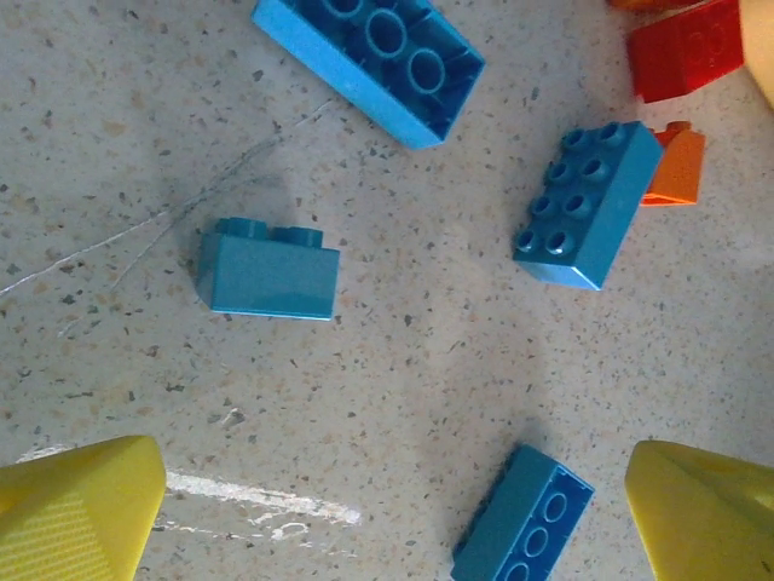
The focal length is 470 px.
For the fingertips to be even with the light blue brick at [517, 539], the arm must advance 5.3 cm.
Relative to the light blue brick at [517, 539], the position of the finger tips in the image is higher.
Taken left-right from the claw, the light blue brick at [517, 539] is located 4.9 cm to the right.
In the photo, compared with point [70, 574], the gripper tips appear higher.
